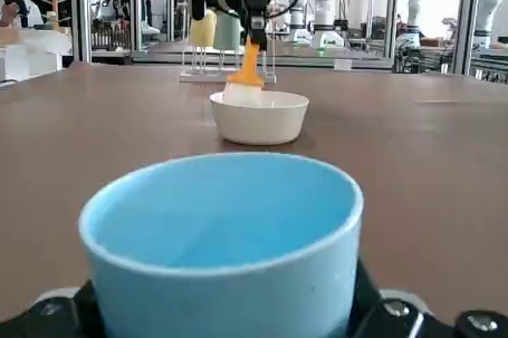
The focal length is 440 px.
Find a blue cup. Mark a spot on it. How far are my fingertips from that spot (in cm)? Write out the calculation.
Where the fingertips would meet: at (240, 256), depth ≈ 15.6 cm
Blue cup: at (222, 254), depth ≈ 14.6 cm
Ahead = object depth - fingertip depth = 14.6 - 15.6 = -1.0 cm
Right of the fingertips ≈ -0.5 cm
Down from the fingertips ≈ -0.3 cm
Distance = sqrt(ahead^2 + right^2 + down^2) = sqrt((-1.0)^2 + (-0.5)^2 + (-0.3)^2) = 1.2 cm
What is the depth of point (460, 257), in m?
0.263
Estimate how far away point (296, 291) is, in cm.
8.7
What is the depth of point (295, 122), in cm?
49.7
